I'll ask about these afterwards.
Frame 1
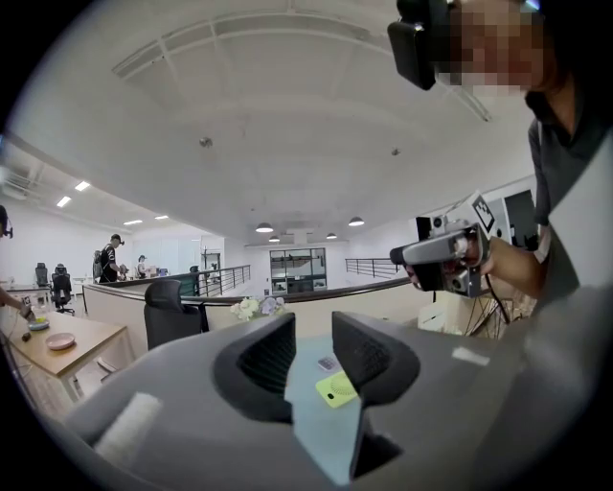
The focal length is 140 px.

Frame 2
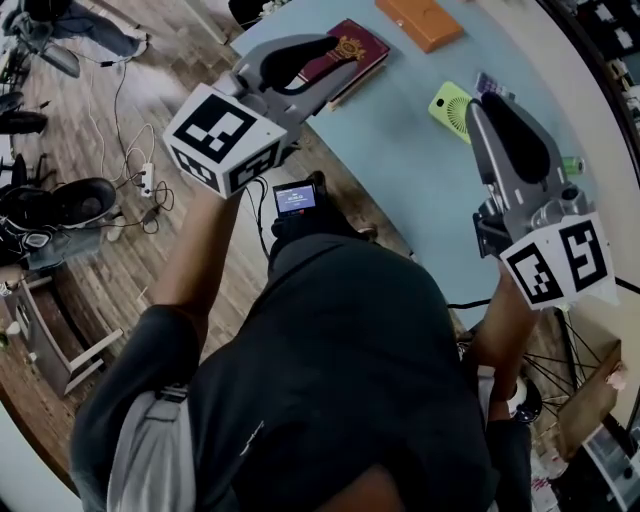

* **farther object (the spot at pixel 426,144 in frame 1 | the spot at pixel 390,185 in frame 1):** The spot at pixel 390,185 in frame 1
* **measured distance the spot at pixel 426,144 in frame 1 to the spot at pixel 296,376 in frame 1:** 436 cm
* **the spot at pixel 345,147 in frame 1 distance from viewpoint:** 278 cm
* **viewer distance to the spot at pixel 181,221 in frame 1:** 242 cm
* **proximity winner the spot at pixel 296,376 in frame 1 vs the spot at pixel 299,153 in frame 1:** The spot at pixel 296,376 in frame 1
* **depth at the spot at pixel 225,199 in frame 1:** 377 cm
